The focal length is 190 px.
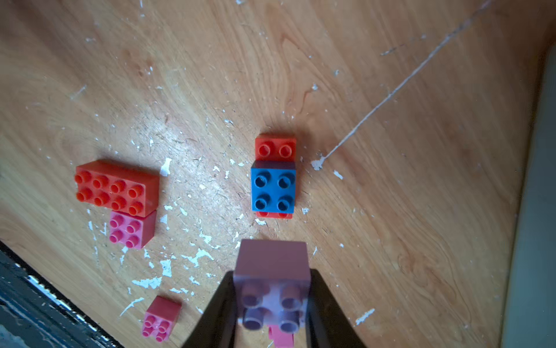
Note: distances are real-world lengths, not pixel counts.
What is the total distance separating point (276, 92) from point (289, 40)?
3.6 centimetres

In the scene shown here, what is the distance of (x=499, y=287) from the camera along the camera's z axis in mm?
190

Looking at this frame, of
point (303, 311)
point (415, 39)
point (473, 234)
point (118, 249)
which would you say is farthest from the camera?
point (118, 249)

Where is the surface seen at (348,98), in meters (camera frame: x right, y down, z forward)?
(0.060, -0.052, 0.153)

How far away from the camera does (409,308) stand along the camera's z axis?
20.7 cm

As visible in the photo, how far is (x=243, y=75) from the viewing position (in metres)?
0.156

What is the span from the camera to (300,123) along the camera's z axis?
0.532 feet

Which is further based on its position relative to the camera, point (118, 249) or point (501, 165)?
point (118, 249)

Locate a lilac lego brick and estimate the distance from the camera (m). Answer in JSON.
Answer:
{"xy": [272, 258], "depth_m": 0.088}

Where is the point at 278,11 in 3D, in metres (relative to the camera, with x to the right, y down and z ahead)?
(0.005, -0.107, 0.141)

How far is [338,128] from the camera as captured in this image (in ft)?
0.526

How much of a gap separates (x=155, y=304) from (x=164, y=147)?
173 mm

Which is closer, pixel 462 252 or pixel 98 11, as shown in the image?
pixel 98 11

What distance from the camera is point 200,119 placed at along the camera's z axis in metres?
0.169

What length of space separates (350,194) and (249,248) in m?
0.118

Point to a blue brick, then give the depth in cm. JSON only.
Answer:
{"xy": [273, 188], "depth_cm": 13.9}

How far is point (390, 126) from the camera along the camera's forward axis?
0.512 feet

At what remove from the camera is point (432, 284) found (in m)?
0.196

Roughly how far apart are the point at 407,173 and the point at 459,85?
69 mm

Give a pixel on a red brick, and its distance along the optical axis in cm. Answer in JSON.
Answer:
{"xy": [274, 146], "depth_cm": 14.8}
